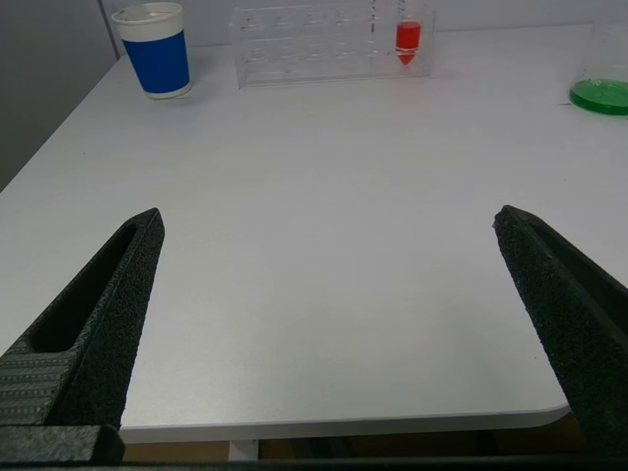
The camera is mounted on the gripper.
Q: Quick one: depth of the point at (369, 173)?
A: 36.7 cm
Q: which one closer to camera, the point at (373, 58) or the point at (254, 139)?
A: The point at (254, 139)
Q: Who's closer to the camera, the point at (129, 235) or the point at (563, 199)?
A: The point at (129, 235)
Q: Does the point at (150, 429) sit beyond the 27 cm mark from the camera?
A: No
